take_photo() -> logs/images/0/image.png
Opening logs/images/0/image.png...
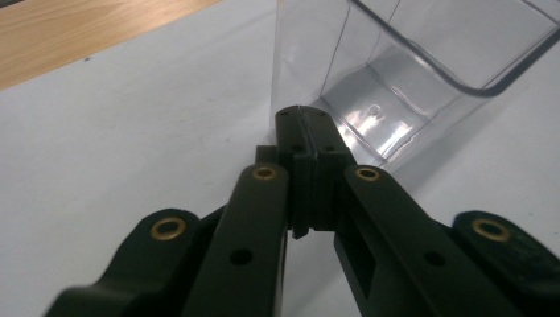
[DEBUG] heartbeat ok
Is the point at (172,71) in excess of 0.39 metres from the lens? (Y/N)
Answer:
N.
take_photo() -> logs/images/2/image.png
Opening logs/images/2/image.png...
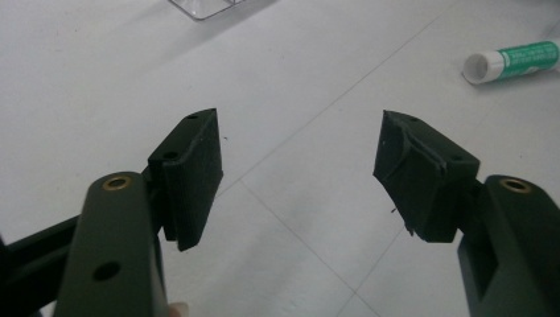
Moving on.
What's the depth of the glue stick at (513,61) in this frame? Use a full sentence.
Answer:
Relative to the camera, the glue stick at (513,61) sits at a depth of 0.228 metres.
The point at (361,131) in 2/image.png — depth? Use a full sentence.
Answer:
The depth of the point at (361,131) in 2/image.png is 0.207 metres.
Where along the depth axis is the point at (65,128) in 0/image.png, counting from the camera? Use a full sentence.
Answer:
The camera sees the point at (65,128) in 0/image.png at a depth of 0.150 metres.
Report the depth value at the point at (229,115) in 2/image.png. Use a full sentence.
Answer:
The picture puts the point at (229,115) in 2/image.png at a depth of 0.206 metres.
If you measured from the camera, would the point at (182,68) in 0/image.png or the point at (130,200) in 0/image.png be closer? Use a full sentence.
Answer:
Weighing the point at (182,68) in 0/image.png against the point at (130,200) in 0/image.png for camera distance, the nearer is the point at (130,200) in 0/image.png.
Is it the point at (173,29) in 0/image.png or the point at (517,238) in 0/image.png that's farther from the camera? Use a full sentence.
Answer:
Of the point at (173,29) in 0/image.png and the point at (517,238) in 0/image.png, the camera is farther from the point at (173,29) in 0/image.png.
